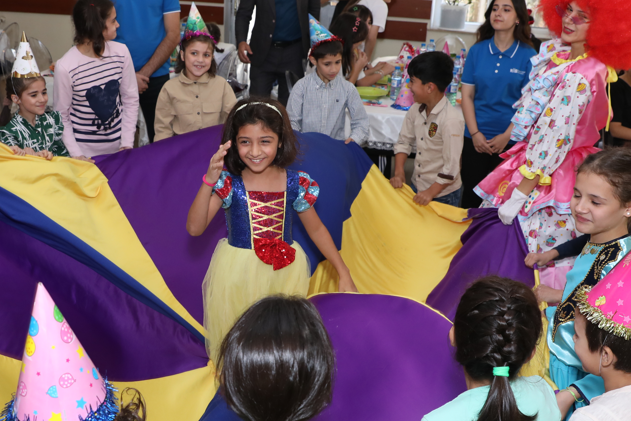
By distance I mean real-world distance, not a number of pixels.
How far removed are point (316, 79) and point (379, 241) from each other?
100 cm

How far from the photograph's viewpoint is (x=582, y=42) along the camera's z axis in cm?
311

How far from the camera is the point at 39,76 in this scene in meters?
3.16

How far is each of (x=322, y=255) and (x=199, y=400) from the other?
86 centimetres

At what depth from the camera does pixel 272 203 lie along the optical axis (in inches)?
100

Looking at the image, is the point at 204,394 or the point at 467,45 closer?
the point at 204,394

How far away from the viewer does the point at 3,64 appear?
21.5 feet

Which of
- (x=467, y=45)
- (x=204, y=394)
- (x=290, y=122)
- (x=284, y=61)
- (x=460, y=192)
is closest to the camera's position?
(x=204, y=394)

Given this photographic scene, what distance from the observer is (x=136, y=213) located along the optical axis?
2.90 metres

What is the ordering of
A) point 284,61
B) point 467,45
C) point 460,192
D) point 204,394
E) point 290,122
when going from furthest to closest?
point 467,45 > point 284,61 > point 460,192 > point 290,122 > point 204,394

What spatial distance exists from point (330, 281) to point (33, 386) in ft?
6.21

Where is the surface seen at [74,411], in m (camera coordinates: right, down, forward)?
(-0.43, 0.35, 1.23)

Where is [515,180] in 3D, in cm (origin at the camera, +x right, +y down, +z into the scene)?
(78, -12, 299)

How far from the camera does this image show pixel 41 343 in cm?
123

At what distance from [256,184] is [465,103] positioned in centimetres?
183

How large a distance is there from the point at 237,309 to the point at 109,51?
1.65m

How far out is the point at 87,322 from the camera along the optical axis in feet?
8.07

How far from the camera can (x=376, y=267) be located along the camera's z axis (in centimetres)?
321

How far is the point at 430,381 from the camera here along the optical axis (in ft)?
6.99

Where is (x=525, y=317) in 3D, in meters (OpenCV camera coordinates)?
(0.40, 0.21, 1.45)

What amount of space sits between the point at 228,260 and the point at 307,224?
1.05 ft

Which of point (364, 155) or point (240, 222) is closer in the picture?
point (240, 222)
